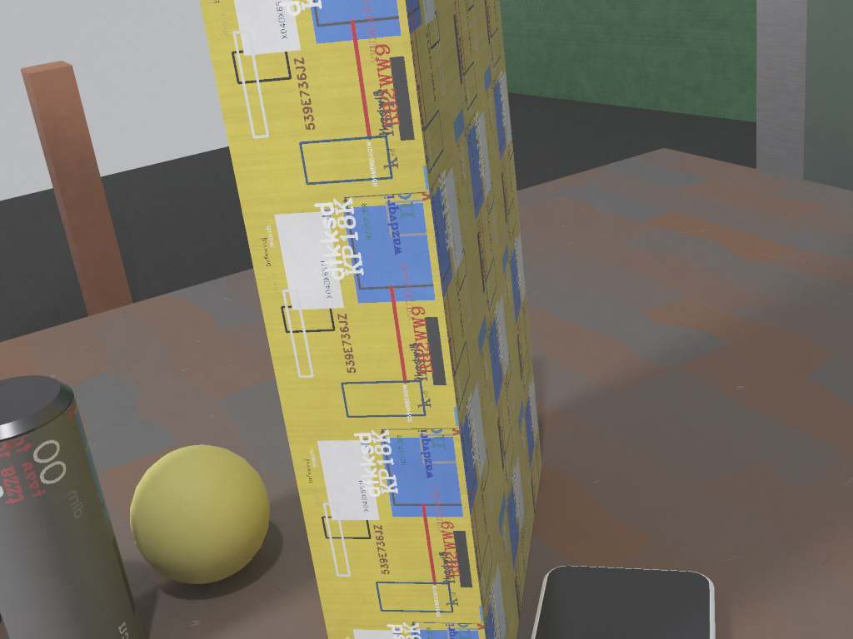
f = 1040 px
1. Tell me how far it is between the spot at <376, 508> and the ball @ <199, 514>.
Roughly 15.1 centimetres.
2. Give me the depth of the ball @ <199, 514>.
Roughly 47.5 centimetres.
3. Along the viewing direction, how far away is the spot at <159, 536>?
Roughly 47.7 centimetres.
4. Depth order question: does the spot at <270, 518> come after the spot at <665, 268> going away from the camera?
No.
